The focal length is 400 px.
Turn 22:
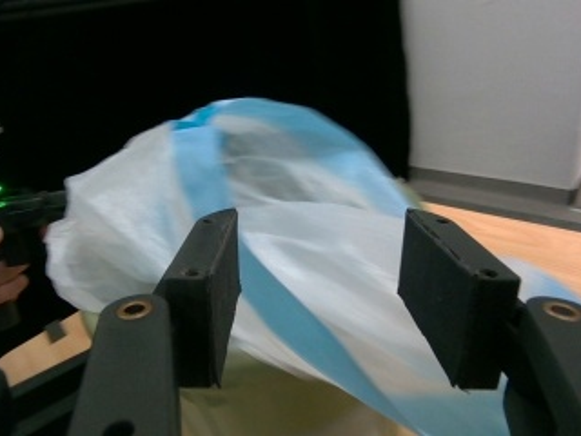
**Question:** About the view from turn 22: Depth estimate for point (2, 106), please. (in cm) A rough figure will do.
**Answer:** 99 centimetres

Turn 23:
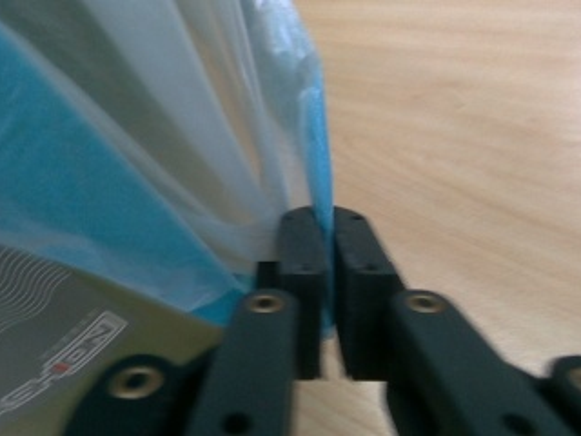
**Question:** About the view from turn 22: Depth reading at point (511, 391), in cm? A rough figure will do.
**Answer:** 7 centimetres

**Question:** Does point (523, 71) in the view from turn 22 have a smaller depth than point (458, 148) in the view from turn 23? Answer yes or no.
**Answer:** No

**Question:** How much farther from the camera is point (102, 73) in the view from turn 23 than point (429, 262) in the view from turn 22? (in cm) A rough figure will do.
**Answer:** 4 centimetres

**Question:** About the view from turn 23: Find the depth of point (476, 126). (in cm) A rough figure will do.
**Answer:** 23 centimetres

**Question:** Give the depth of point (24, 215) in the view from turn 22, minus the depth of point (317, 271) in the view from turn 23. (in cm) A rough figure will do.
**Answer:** 21 centimetres

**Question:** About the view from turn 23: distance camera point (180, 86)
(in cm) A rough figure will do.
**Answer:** 15 centimetres

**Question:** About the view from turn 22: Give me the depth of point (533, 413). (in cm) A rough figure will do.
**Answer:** 6 centimetres

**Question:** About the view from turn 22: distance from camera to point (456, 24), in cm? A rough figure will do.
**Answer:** 164 centimetres

